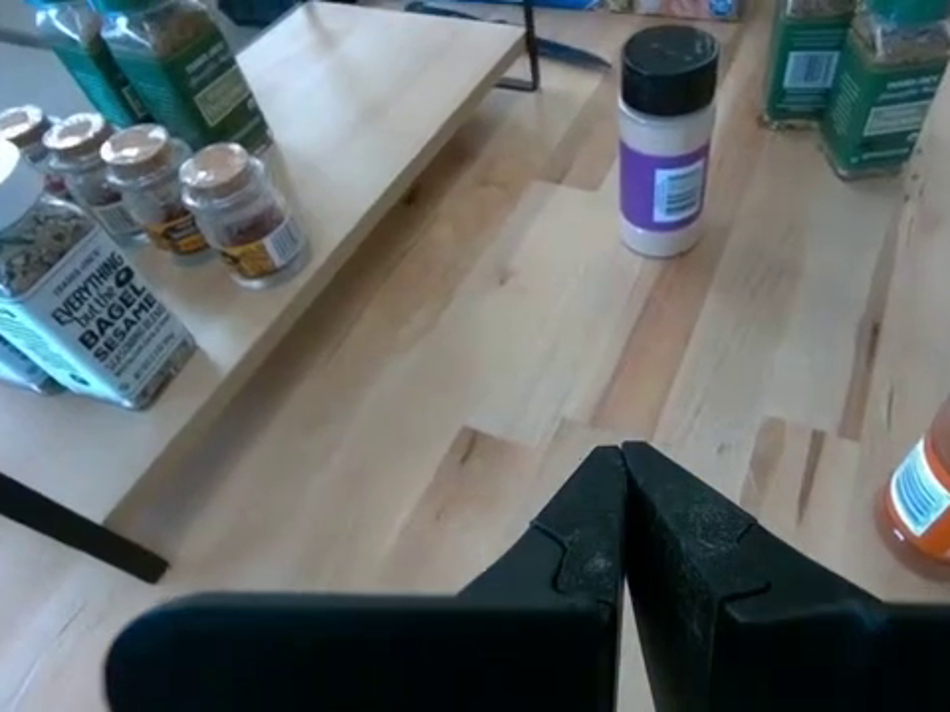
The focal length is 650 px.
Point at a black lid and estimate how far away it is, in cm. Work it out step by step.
Location: (671, 50)
Edges: (624, 68), (715, 73)
Size in the image = √((715 − 624)² + (73 − 68)²) = 91 px
True size ≈ 4.1 cm
Distance = focal length × true size ÷ size in the image = 650 × 4.1 ÷ 91 = 29.3 cm
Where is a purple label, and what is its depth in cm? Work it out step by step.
Location: (661, 179)
Edges: (622, 186), (705, 187)
Size in the image = √((705 − 622)² + (187 − 186)²) = 83 px
True size ≈ 4.4 cm
Distance = focal length × true size ÷ size in the image = 650 × 4.4 ÷ 83 = 34.5 cm
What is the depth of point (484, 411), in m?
0.316
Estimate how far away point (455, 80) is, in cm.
41.8
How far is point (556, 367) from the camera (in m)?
0.328
